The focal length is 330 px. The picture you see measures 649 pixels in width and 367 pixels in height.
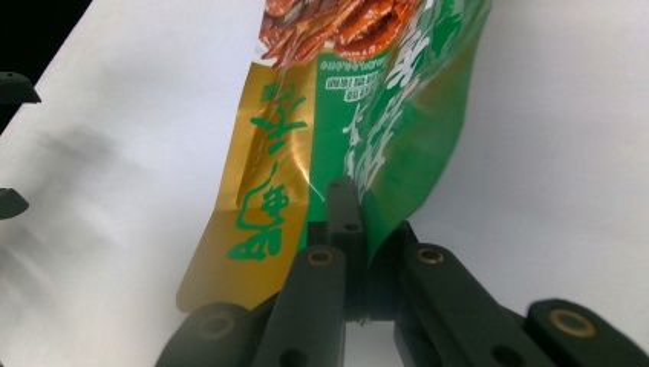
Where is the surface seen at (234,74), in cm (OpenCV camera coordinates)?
(-6.3, -7.7, 23.6)

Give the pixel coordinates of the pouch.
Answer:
(360, 130)

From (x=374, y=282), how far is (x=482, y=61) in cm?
13.6

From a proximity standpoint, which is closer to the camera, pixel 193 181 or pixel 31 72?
pixel 193 181

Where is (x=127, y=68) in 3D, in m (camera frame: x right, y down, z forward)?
(-0.176, -0.103, 0.297)

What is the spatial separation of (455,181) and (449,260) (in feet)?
0.299

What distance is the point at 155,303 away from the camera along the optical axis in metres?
0.204

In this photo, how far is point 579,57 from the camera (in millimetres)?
149

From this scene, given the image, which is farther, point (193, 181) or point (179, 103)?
point (179, 103)

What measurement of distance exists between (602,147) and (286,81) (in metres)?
0.162

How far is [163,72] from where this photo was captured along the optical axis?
272mm

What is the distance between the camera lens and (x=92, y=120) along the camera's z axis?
0.968ft

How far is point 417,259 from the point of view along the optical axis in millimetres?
72

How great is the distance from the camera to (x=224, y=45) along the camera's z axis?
250 mm

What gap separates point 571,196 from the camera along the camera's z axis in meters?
0.134

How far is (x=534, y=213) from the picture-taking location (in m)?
0.137

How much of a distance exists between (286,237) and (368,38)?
0.394 ft

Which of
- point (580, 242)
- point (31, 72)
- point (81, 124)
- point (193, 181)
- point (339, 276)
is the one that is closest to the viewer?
point (339, 276)
